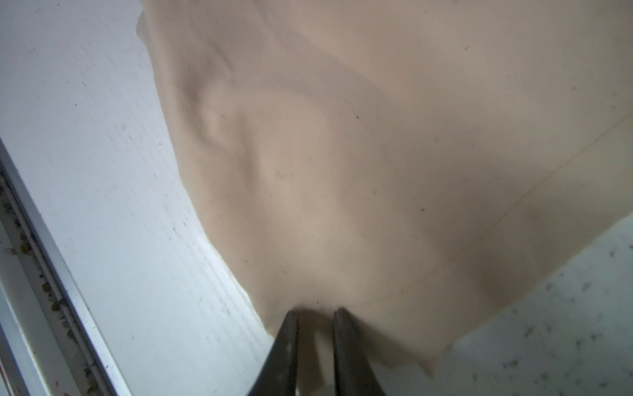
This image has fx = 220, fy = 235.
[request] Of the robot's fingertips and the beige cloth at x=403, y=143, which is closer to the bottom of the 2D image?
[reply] The robot's fingertips are nearer the bottom of the 2D image than the beige cloth at x=403, y=143.
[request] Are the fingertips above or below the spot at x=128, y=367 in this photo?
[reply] The fingertips appear above the spot at x=128, y=367 in the photo.
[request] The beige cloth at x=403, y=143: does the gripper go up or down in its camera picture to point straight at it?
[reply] Up in the wrist-cam view.
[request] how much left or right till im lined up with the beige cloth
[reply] 0.041 meters to the right, approximately.
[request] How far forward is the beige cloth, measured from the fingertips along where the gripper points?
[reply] 0.038 meters.
